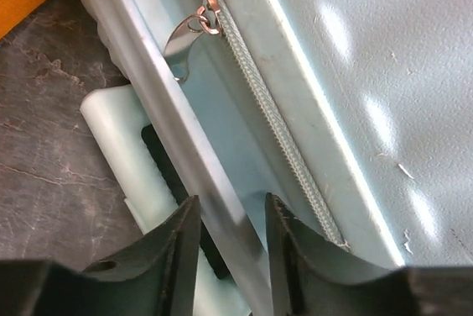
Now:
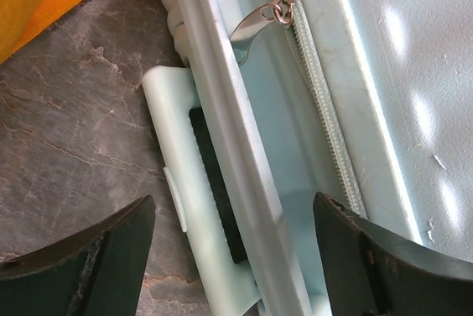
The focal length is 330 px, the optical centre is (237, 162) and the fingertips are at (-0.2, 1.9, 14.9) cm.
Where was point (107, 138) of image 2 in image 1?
[74, 154]
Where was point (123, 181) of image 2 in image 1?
[96, 198]
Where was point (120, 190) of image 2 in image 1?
[93, 207]
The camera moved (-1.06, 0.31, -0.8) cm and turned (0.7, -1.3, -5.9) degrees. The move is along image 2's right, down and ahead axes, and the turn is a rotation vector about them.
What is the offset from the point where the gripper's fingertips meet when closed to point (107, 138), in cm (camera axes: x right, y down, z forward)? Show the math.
Match in image 1: (74, 154)
Lens distortion: small
Corrected for the turn = (74, 154) rotated by (-0.7, 1.3, 5.9) degrees = (85, 142)
Parallax in x = 85 - 107 = -22 px
Pixels from centre = 85 - 237 = -152 px
Depth = (focal length · move right - pixels from centre · move ahead) / parallax = (330 · (-1.06) - (-152) · (-0.8)) / (-22) = (-349.8 - 121.6) / (-22) = -471.4 / (-22) = 21.4 cm
Right of the camera = (x - centre x) · depth / focal length = (107 - 237) · 21.4 / 330 = -8.4 cm
Down from the camera = (y - centre y) · depth / focal length = (138 - 162) · 21.4 / 330 = -1.6 cm
From the fingertips = (right, down, depth) - fingertips = (-8.4, -1.6, 21.4) - (-0.2, 1.9, 14.9) = (-8.2, -3.5, 6.5) cm
Is that point where the fingertips would close? no
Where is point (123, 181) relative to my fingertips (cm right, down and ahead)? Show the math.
Match in image 1: (96, 198)
Lens distortion: small
Corrected for the turn = (96, 198) rotated by (-0.7, 1.3, 5.9) degrees = (101, 188)
Parallax in x = 101 - 123 = -22 px
Pixels from centre = 101 - 237 = -136 px
Depth = (focal length · move right - pixels from centre · move ahead) / parallax = (330 · (-1.06) - (-136) · (-0.8)) / (-22) = (-349.8 - 108.8) / (-22) = -458.6 / (-22) = 20.8 cm
Right of the camera = (x - centre x) · depth / focal length = (123 - 237) · 20.8 / 330 = -7.2 cm
Down from the camera = (y - centre y) · depth / focal length = (181 - 162) · 20.8 / 330 = 1.2 cm
From the fingertips = (right, down, depth) - fingertips = (-7.2, 1.2, 20.8) - (-0.2, 1.9, 14.9) = (-7.0, -0.7, 5.9) cm
Is that point where the fingertips would close? no
